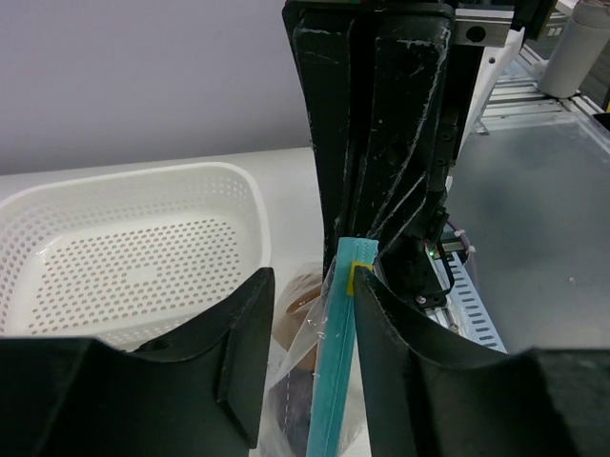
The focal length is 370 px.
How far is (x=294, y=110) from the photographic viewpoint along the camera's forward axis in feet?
2.27

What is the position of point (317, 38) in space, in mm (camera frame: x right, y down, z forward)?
(3, -64, 124)

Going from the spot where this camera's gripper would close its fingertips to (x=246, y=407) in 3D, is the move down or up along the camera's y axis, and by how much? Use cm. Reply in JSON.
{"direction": "down", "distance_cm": 2.4}

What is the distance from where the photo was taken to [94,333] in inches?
14.57

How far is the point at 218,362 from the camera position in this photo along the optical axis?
67mm

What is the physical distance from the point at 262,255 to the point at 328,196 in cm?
28.8

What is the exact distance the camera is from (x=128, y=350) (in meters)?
0.45

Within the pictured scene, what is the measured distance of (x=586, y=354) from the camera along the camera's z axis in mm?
33

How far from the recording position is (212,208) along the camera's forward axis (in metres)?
0.58

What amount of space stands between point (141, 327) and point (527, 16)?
0.54m

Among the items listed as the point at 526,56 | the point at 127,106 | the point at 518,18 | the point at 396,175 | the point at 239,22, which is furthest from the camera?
the point at 526,56

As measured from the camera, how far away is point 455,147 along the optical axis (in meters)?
0.18

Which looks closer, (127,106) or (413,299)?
(413,299)

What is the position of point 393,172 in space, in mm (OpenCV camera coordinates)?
(32, -22, 143)

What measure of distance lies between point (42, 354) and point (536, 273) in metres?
0.60

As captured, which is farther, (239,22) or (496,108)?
(496,108)

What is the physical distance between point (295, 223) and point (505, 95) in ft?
1.93

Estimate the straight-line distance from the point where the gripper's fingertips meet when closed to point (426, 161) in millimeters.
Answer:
75

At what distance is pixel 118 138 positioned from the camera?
670 millimetres

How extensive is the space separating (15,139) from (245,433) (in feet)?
2.50

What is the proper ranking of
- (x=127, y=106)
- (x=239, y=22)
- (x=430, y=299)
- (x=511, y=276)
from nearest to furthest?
(x=430, y=299) < (x=511, y=276) < (x=239, y=22) < (x=127, y=106)

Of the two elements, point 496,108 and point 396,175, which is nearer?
point 396,175

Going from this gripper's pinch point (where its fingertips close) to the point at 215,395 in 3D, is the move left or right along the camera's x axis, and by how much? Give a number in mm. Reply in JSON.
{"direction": "left", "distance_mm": 18}

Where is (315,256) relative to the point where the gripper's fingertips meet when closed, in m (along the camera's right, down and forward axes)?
(0.006, 0.021, 0.391)

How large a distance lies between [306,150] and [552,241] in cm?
42.9

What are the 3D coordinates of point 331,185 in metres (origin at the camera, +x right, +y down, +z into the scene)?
(0.009, -0.018, 0.154)

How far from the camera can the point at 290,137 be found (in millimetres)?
735
